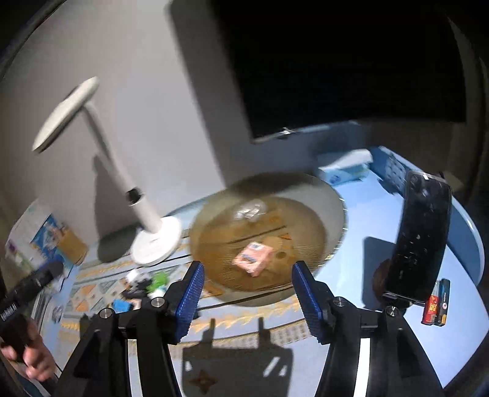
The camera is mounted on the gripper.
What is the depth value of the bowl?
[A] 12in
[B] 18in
A

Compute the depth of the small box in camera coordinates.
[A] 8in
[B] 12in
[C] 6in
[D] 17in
B

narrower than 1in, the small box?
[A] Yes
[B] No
B

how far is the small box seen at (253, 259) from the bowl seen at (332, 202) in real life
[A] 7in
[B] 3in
A

